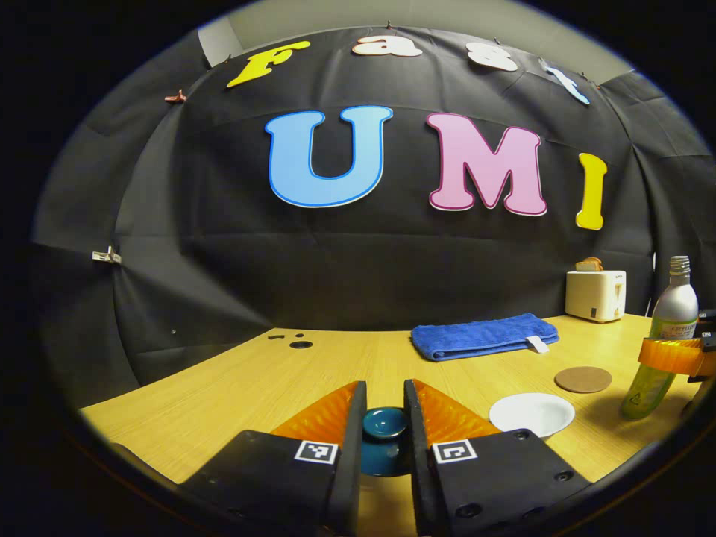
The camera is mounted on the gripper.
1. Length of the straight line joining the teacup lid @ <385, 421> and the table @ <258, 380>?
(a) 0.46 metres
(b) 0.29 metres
(b) 0.29 metres
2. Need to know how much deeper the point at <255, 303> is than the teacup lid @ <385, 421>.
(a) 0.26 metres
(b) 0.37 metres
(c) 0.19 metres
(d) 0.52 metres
(d) 0.52 metres
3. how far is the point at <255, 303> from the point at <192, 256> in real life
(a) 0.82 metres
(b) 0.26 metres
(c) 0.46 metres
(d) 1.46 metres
(b) 0.26 metres
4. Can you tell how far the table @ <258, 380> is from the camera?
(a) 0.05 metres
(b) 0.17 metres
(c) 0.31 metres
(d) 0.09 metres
(c) 0.31 metres
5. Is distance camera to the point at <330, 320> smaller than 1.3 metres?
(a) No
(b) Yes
(b) Yes
